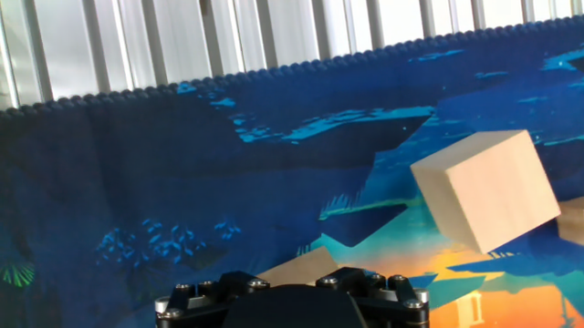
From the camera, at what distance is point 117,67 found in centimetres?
29.4

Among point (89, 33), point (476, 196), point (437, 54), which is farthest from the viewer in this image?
point (437, 54)

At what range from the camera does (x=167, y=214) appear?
304 mm

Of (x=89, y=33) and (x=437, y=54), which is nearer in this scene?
(x=89, y=33)

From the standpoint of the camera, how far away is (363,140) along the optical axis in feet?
1.027

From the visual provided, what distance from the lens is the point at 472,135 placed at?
316 millimetres

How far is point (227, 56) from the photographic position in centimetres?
30.0

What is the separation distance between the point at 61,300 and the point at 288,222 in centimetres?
17.5

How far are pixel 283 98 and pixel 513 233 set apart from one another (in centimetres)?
18.0

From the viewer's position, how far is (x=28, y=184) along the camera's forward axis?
294mm

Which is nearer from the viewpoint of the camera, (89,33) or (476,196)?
(476,196)

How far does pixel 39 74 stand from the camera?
11.42 inches

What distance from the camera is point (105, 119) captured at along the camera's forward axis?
0.969 ft

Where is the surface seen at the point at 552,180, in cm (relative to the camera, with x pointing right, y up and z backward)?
(20.4, -0.9, -32.8)

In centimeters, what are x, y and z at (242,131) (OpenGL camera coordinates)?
(-3.9, 2.8, -30.5)

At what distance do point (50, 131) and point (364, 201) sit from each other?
0.234 metres

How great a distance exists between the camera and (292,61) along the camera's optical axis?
0.305 m

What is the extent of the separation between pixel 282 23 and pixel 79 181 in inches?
7.32

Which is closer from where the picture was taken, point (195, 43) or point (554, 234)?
point (195, 43)

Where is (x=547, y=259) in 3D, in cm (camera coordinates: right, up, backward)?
(20.3, -7.2, -33.2)

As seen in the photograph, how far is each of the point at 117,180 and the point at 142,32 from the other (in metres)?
0.108

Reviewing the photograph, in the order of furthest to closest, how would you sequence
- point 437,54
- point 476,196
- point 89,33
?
point 437,54 → point 89,33 → point 476,196

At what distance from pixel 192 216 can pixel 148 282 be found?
0.059 metres
